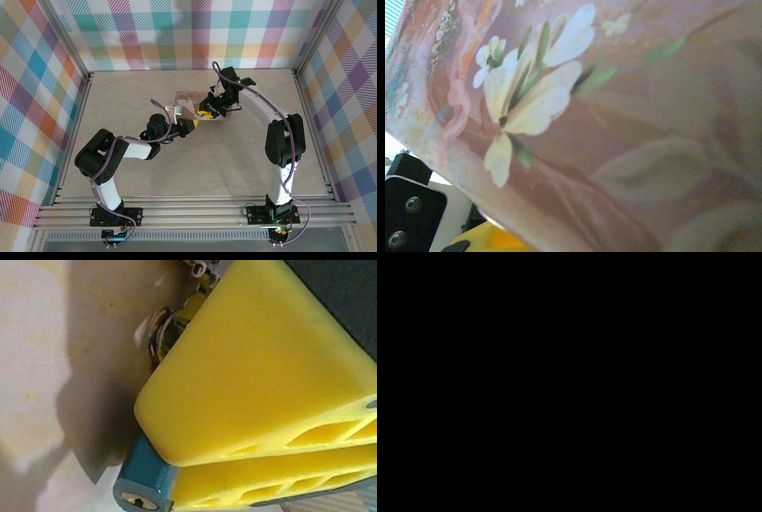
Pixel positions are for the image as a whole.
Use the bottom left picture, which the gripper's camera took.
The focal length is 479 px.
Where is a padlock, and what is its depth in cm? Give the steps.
Location: (141, 488)
Opposite edges: (121, 465), (172, 489)
Size in pixels = √((172 − 121)² + (489 − 465)²) = 56 px
Physical size ≈ 1.1 cm
Distance = focal length × physical size / size in pixels = 479 × 1.1 / 56 = 9.4 cm
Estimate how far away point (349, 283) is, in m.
0.08
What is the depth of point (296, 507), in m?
0.68
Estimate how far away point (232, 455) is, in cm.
8.5
